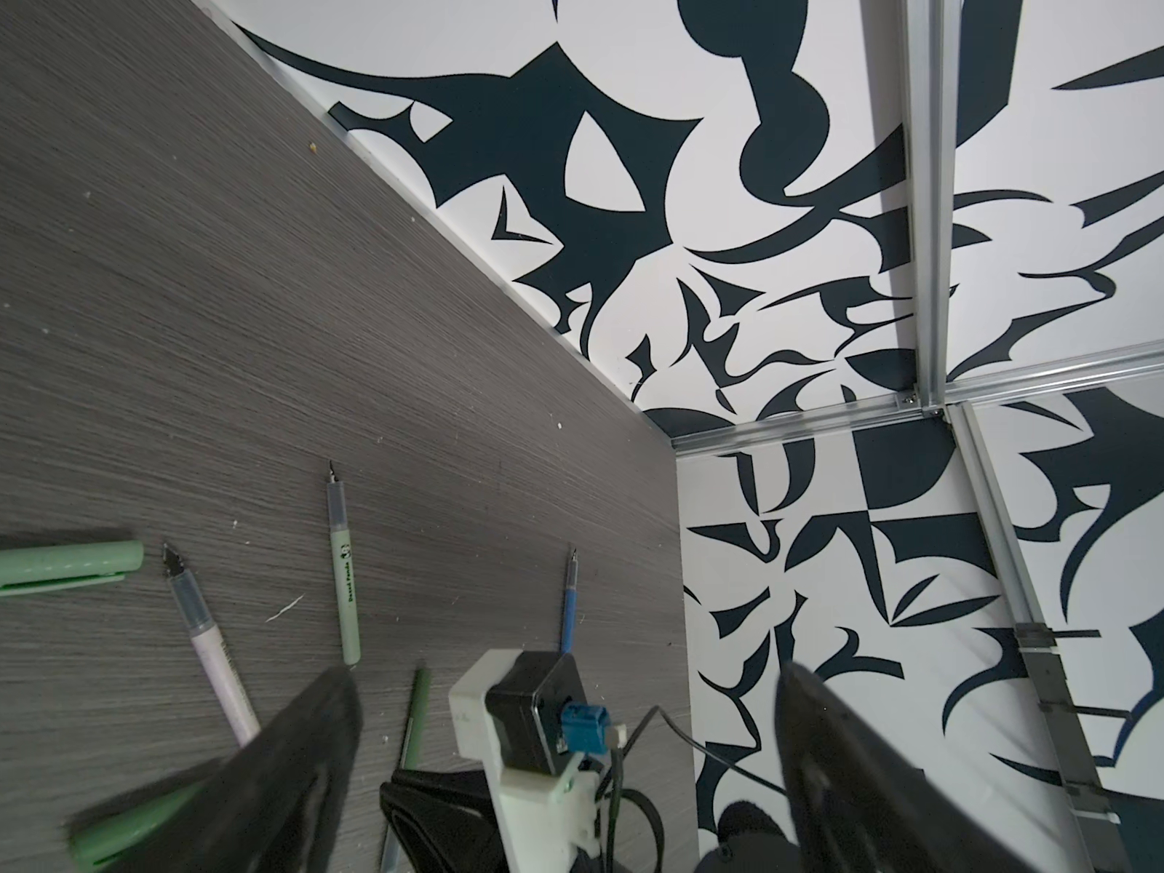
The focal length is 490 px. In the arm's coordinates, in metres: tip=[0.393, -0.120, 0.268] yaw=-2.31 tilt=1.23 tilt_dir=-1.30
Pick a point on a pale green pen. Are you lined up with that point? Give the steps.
Pale green pen: at (340, 543)
Spot straight below the gripper: (86, 687)
Error right in the picture ~ 0.102 m
Error up in the picture ~ 0.075 m
Picture right, in the arm's axes = (cos(yaw), sin(yaw)) = (cos(-2.31), sin(-2.31)) = (-0.674, -0.739)
Picture up, in the arm's axes = (-sin(yaw), cos(yaw)) = (0.739, -0.674)
Move = error right * picture right + error up * picture up = 0.102 * (-0.674, -0.739) + 0.075 * (0.739, -0.674) = (-0.013, -0.126) m
Goal = tip + move = (0.393, -0.120) + (-0.013, -0.126) = (0.380, -0.246) m
Length of the move = sqrt((-0.013)**2 + (-0.126)**2) = 0.127 m
Lined up (within 0.02 m)? 0.127 >= 0.02, so no
